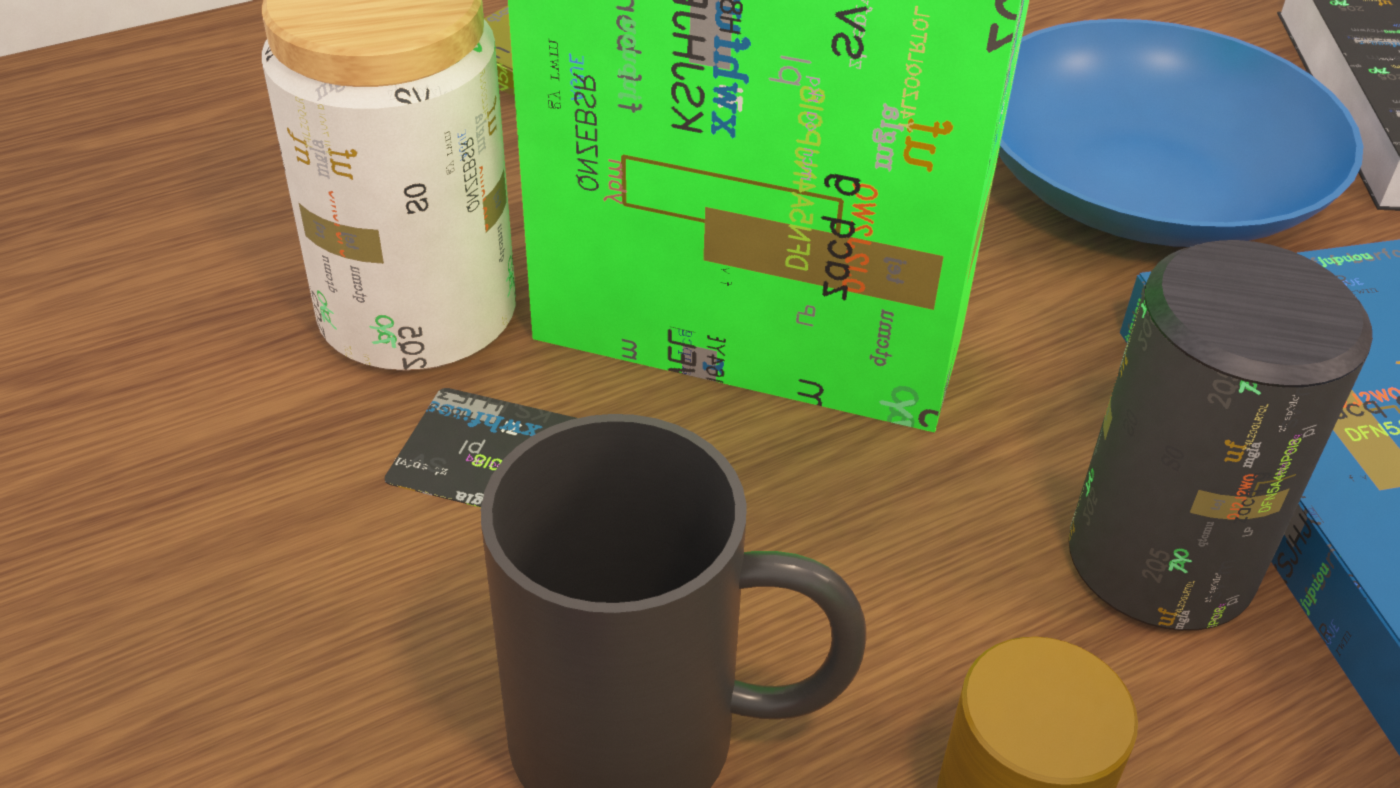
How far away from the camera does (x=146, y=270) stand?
2.009 ft

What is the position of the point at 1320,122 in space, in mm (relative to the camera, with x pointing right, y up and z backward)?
(290, 127, -666)

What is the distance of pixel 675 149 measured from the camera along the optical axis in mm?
500

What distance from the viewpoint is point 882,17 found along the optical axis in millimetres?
443

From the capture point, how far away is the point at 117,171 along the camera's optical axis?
0.66 m

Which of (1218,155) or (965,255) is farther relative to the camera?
(1218,155)

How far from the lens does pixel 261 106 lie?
27.85 inches

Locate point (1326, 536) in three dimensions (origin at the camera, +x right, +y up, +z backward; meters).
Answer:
(0.210, -0.048, -0.477)

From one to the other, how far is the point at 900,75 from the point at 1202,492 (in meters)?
0.16

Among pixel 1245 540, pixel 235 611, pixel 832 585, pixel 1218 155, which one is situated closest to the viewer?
pixel 832 585

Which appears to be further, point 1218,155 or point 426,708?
point 1218,155

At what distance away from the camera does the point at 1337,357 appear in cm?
40.6

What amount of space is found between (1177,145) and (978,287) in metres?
0.16

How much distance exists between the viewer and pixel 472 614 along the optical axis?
484 mm

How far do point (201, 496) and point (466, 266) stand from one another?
0.13 meters

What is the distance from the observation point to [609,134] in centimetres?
50.5

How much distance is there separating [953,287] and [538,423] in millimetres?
166
